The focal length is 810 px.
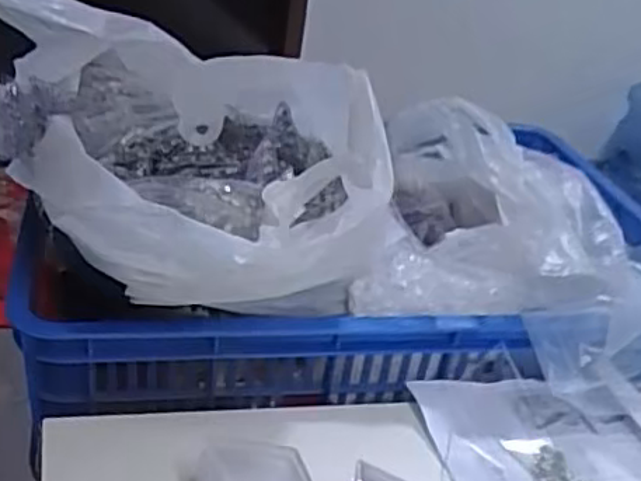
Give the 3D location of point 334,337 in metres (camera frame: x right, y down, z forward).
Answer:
(0.010, 0.073, 0.615)

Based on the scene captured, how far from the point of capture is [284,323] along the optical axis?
60.2cm

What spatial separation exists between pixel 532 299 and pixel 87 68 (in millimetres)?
431

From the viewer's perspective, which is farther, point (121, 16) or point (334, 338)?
point (121, 16)

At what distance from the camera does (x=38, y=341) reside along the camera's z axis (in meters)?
0.566

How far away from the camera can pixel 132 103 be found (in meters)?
0.706

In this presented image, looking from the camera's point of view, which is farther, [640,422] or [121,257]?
[640,422]

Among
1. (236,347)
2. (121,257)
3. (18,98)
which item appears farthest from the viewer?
(18,98)

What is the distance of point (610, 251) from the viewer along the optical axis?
0.734 m

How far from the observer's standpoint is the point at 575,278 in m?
0.652

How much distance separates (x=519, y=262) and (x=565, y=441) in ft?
0.450

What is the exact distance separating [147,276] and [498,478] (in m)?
0.277

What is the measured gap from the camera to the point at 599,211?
793 mm

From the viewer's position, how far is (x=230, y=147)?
686 millimetres

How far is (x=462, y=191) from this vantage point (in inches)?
35.01

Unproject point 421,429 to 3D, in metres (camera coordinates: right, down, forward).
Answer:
(0.073, 0.140, 0.610)

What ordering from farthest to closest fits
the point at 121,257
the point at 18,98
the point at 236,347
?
1. the point at 18,98
2. the point at 236,347
3. the point at 121,257

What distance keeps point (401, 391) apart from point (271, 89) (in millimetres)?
265

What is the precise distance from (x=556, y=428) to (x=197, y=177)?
331 mm

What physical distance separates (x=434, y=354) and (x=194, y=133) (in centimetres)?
25.8

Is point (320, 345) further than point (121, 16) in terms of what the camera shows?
No

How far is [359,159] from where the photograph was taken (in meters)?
0.551

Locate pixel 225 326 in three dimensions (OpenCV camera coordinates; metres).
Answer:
(-0.071, 0.063, 0.592)
